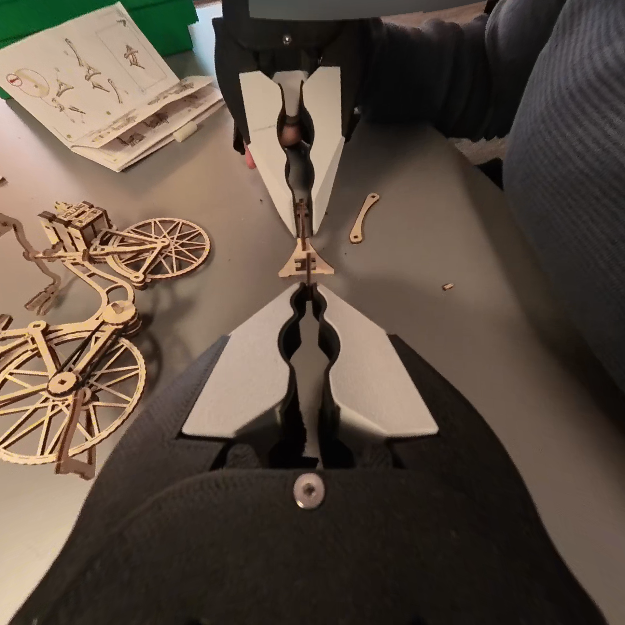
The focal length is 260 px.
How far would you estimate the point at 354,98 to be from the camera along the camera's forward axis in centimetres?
16.9

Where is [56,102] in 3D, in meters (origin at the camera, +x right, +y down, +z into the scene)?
(-0.270, -0.221, 0.276)

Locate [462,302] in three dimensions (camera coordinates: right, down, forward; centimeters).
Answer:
(10.0, -0.7, 17.5)

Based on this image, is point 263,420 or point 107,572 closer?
point 107,572

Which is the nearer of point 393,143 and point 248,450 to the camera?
point 248,450

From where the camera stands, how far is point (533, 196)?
6.53 inches

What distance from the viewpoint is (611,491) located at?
0.407 ft

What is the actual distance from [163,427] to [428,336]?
15.0cm

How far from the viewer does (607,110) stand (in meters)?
0.121

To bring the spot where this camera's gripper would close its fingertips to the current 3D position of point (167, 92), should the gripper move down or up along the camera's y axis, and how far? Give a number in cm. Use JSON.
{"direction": "up", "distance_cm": 23.7}

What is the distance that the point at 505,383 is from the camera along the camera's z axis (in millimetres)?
150

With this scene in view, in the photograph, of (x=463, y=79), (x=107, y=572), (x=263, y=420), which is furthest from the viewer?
(x=463, y=79)

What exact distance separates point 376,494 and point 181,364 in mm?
151

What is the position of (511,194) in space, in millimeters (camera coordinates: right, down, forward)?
(144, -85, 189)

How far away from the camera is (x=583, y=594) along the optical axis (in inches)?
1.65

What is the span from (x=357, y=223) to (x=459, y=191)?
9.6 centimetres

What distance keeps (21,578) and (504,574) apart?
20.3 cm

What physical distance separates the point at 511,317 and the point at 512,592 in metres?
0.166

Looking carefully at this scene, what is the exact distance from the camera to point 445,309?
17.4 centimetres

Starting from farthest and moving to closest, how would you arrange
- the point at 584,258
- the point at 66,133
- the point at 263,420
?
the point at 66,133 → the point at 584,258 → the point at 263,420

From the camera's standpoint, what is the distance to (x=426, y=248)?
0.198 meters

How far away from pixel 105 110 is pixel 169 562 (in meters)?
0.430

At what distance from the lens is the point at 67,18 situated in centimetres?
31.7

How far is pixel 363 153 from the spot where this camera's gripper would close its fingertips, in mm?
181

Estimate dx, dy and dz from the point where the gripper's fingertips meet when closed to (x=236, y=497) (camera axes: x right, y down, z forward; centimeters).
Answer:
(-1.4, 5.0, -10.3)

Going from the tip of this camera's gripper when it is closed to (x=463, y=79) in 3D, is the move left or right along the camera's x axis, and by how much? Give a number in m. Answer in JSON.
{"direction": "right", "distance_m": 0.143}
